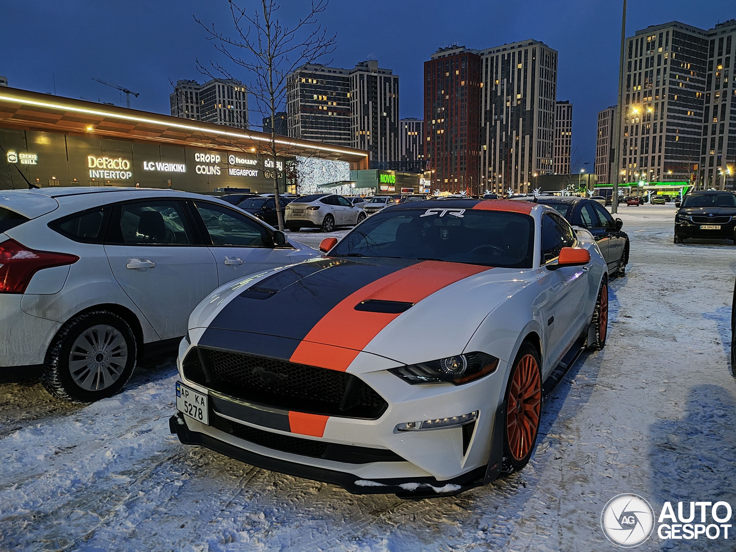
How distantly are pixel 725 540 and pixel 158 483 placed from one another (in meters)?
2.77

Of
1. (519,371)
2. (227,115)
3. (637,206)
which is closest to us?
(519,371)

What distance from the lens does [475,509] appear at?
96.2 inches

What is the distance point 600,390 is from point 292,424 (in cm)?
284

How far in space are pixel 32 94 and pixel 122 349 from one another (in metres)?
31.6

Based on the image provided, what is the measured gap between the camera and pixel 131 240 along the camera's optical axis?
398 centimetres

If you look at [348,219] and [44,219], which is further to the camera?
[348,219]

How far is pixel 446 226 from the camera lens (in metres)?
3.77

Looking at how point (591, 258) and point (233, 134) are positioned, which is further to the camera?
point (233, 134)

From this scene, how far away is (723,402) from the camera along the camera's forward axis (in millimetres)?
3654

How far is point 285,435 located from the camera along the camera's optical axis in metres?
2.19

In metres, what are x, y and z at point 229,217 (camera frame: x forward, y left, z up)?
(4.93, 1.39, 0.58)

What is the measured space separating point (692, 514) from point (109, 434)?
11.0ft

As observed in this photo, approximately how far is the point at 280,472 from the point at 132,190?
318 cm

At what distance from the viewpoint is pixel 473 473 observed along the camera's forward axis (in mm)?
2238

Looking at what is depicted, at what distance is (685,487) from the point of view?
2604 mm

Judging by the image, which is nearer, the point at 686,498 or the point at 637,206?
the point at 686,498

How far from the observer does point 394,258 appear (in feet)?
11.7

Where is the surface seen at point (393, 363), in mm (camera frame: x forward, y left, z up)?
(2131, -110, -379)

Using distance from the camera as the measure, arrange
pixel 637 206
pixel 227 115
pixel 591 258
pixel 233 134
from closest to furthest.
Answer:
pixel 591 258 < pixel 227 115 < pixel 233 134 < pixel 637 206

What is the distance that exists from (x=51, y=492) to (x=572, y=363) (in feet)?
11.6

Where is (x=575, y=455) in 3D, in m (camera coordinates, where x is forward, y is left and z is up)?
(2.94, -1.24, -1.07)

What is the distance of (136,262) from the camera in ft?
12.7
